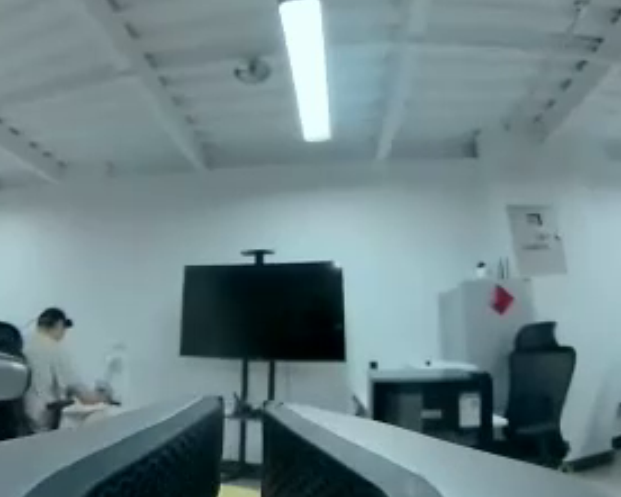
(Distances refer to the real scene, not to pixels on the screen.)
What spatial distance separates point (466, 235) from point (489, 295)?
137.4cm

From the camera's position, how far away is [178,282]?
4.672m

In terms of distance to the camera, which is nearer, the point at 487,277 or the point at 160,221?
the point at 487,277

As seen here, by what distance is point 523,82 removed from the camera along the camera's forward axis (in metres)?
3.992

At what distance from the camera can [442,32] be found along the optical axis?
10.416 feet

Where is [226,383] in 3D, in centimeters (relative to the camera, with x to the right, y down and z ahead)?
(-106.5, 182.0, 429.2)

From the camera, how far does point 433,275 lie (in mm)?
4729

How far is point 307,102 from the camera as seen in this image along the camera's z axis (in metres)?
2.993

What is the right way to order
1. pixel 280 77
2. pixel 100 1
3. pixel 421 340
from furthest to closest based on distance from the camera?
pixel 421 340, pixel 280 77, pixel 100 1

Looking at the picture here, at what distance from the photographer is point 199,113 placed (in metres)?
4.253

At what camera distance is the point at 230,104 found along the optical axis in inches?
163.03

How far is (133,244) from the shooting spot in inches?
190.39

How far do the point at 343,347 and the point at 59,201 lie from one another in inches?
212.47

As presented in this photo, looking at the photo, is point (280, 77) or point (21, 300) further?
point (21, 300)

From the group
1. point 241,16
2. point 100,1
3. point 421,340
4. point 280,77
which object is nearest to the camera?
point 100,1

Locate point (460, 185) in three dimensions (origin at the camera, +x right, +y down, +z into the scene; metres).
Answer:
(2.277, -0.918, 5.106)

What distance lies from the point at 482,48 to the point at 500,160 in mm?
2042

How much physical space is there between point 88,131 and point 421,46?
4.661 meters

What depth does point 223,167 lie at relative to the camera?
5.207m

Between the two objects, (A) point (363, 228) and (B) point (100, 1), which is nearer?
(B) point (100, 1)

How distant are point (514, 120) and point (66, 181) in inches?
300.91

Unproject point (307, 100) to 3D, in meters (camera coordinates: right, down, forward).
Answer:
(0.006, -1.341, 2.955)

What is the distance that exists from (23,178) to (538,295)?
9.024m
